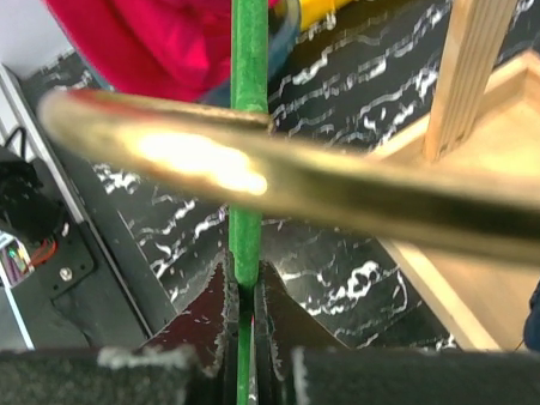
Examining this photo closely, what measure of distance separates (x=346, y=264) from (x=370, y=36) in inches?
11.79

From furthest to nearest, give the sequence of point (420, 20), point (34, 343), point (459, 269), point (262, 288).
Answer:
1. point (420, 20)
2. point (34, 343)
3. point (459, 269)
4. point (262, 288)

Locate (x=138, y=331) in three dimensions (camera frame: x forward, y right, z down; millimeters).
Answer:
(513, -146, 142)

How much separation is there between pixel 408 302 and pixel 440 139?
6.46 inches

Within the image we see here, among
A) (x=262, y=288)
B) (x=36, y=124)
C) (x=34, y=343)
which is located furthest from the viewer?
(x=36, y=124)

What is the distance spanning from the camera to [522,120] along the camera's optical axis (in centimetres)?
51.1

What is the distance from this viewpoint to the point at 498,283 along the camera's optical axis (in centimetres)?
45.6

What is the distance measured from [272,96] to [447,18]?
9.35 inches

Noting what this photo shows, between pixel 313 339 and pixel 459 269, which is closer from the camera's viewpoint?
pixel 313 339

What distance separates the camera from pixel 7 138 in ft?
2.12

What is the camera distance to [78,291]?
0.55 meters

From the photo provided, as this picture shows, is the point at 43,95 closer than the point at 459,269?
No

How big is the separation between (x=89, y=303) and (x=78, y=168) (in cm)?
19.0

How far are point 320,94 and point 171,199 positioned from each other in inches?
8.84

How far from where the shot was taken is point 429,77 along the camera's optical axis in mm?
563

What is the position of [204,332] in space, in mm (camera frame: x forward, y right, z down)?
(86, -12, 24)

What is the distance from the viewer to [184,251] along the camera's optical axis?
0.54m

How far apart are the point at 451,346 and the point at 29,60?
72.2cm

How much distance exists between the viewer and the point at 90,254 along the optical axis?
556 mm

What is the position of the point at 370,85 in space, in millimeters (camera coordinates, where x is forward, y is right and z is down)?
(574, 122, -142)

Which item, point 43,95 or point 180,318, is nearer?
point 180,318

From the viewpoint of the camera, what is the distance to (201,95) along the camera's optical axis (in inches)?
20.65

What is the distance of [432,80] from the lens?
1.838ft
